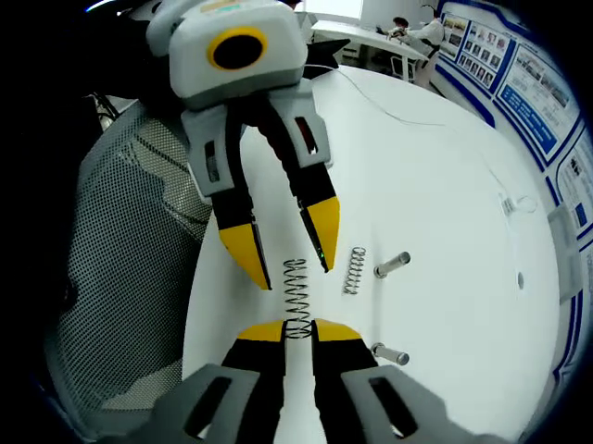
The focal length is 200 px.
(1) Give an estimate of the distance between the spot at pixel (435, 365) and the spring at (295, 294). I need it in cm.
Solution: Around 20.9 centimeters.
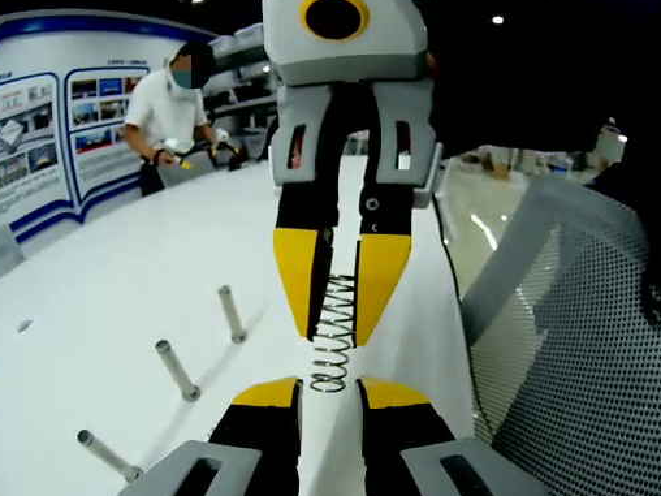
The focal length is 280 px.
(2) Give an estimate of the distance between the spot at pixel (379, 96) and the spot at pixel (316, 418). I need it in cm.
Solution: Around 20.4 centimeters.
